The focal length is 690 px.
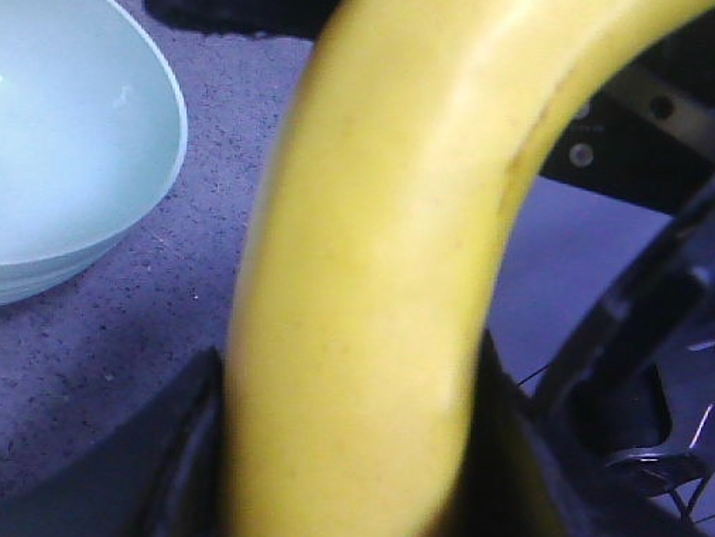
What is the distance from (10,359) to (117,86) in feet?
0.474

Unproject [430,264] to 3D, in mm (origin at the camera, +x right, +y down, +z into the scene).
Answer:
(10, 0, 93)

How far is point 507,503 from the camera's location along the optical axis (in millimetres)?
93

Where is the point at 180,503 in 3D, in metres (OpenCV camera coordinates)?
(-0.022, 0.029, 0.087)

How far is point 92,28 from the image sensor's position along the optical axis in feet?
1.157

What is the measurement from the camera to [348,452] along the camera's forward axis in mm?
93

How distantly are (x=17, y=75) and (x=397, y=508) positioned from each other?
1.169 feet

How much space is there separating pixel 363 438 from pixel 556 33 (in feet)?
0.196

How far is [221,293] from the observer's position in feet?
1.324

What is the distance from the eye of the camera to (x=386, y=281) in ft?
0.300

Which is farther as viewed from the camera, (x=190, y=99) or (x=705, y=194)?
(x=190, y=99)

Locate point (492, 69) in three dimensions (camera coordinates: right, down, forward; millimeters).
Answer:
(18, -26, 91)

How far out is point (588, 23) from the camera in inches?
3.66

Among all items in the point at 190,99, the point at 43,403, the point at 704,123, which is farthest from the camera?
the point at 190,99

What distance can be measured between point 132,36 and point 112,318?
143mm

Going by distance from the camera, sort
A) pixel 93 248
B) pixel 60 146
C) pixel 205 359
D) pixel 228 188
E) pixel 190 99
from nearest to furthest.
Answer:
pixel 205 359 → pixel 93 248 → pixel 60 146 → pixel 228 188 → pixel 190 99

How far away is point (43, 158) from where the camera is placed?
368mm

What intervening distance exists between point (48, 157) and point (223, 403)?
0.309 m

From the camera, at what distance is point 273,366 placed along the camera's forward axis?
0.095 meters

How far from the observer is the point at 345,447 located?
93 millimetres

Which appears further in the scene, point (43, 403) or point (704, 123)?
point (43, 403)

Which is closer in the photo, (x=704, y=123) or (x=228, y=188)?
(x=704, y=123)
